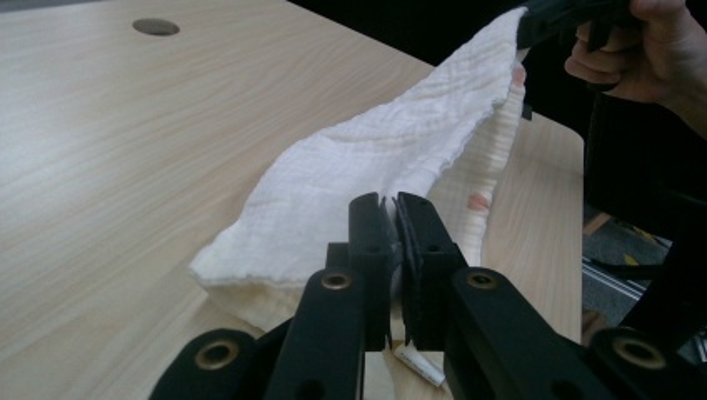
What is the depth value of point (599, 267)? 131.6 cm.
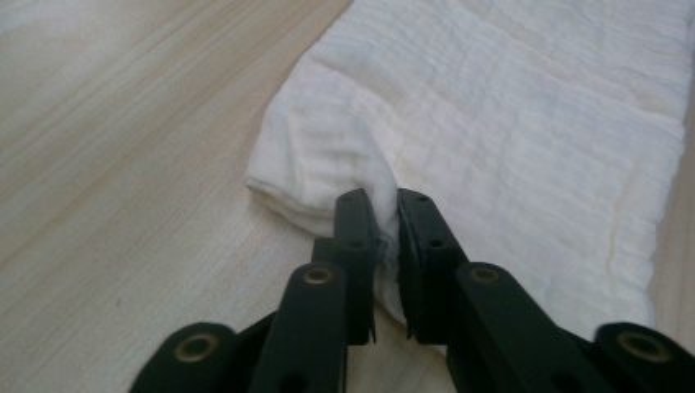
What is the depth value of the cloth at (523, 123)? 14.3 cm.
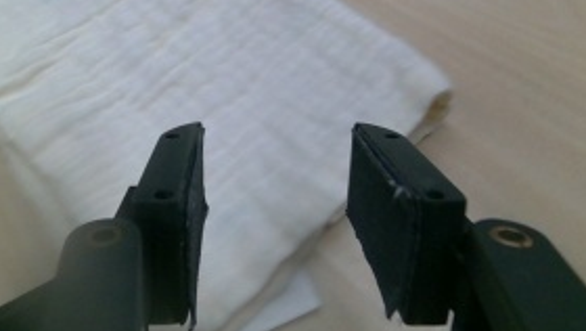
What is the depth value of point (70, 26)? 20.0 cm.
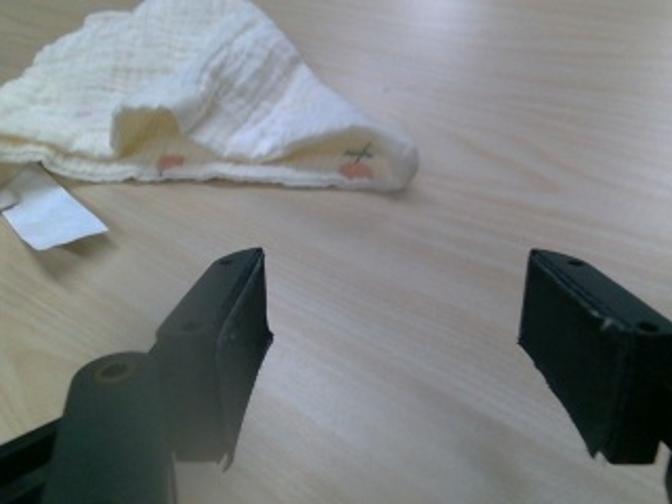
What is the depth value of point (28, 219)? 22.0 cm.
